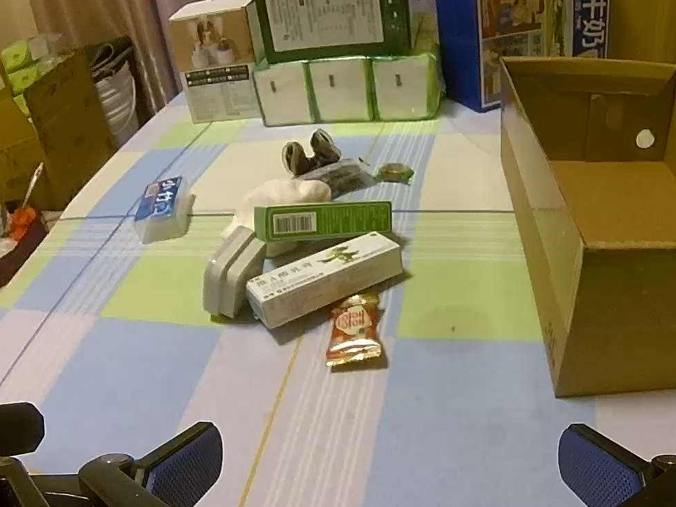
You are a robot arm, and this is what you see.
**How far does the long white carton at (282, 295) lie from the point of view of this shot? Reply in plain English.**
It's about 38.5 cm away.

**Let me know the depth of the green box at (348, 217). Reply in plain English.**
Somewhere near 44.3 cm.

**longest dimension the long white carton at (282, 295)
Reply in plain English.**
It comes to about 13.1 cm.

